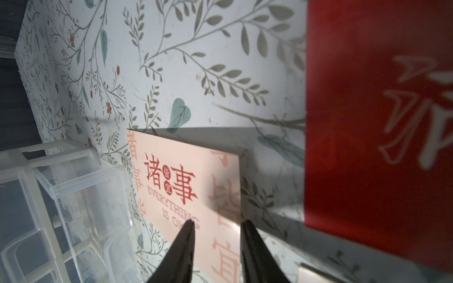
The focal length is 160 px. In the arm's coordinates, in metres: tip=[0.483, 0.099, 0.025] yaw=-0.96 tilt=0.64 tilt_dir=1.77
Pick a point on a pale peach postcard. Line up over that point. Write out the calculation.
Pale peach postcard: at (187, 183)
Going straight down, the gripper lands at: (230, 217)
Offset right in the picture ≈ -0.039 m
Offset up in the picture ≈ 0.013 m
Picture right, in the arm's axes = (cos(yaw), sin(yaw)) = (cos(-0.96), sin(-0.96)) = (0.574, -0.819)
Picture up, in the arm's axes = (-sin(yaw), cos(yaw)) = (0.819, 0.574)
Move = offset right × picture right + offset up × picture up = -0.039 × (0.574, -0.819) + 0.013 × (0.819, 0.574) = (-0.012, 0.039) m
Goal = tip + move = (0.483, 0.099) + (-0.012, 0.039) = (0.471, 0.138) m
Distance to move = √((-0.012)² + 0.039²) = 0.041 m
Lined up to begin with (within 0.02 m)? 0.041 ≥ 0.02, so no
